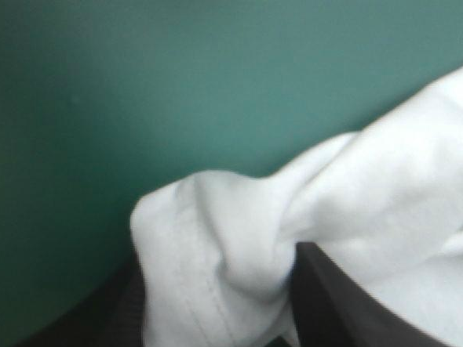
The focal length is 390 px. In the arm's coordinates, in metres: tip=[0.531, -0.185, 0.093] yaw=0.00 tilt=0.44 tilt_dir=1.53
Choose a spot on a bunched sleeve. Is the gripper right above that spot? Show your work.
Bunched sleeve: at (224, 265)
Spot straight below the gripper: (232, 270)
Offset right in the image: about -0.002 m
Offset up in the image: about 0.003 m
Image right, in the arm's axes = (cos(yaw), sin(yaw)) = (cos(0.00), sin(0.00)) = (1.000, 0.000)
Image up, in the arm's axes = (-sin(yaw), cos(yaw)) = (0.000, 1.000)
Move = offset right * image right + offset up * image up = -0.002 * (1.000, 0.000) + 0.003 * (0.000, 1.000) = (-0.002, 0.003) m
Target = tip + move = (0.531, -0.185) + (-0.002, 0.003) = (0.529, -0.182) m
Length of the move = sqrt((-0.002)^2 + 0.003^2) = 0.004 m
Lined up (within 0.02 m)? 0.004 < 0.02, so yes
